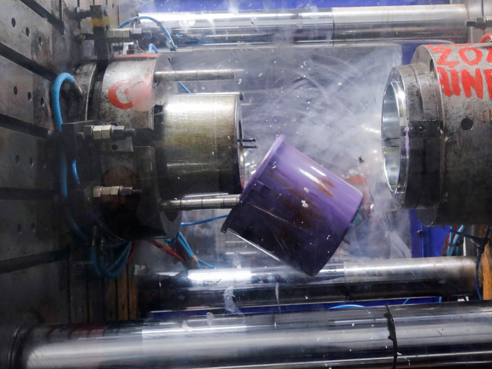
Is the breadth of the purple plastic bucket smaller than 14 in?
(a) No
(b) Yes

(b) Yes

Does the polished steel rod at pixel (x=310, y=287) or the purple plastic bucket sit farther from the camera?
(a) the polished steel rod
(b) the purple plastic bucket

(a) the polished steel rod

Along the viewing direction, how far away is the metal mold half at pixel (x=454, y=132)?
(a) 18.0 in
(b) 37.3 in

(b) 37.3 in

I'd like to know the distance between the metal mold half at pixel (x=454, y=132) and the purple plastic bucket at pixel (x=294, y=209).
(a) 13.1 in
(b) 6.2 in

(a) 13.1 in

